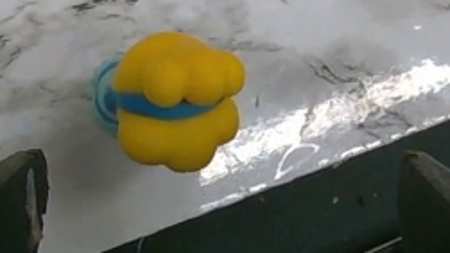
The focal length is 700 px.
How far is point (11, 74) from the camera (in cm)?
18.6
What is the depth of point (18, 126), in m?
0.19
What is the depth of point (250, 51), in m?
0.21
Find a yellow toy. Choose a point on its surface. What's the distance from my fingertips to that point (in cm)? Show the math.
Where the fingertips would meet: at (218, 172), depth ≈ 14.9 cm
Yellow toy: at (165, 94), depth ≈ 14.9 cm
Ahead = object depth - fingertip depth = 14.9 - 14.9 = 0.0 cm
Right of the fingertips ≈ -1.1 cm
Down from the fingertips ≈ -1.7 cm
Distance = √(ahead² + right² + down²) = √(0.0² + (-1.1)² + (-1.7)²) = 2.0 cm
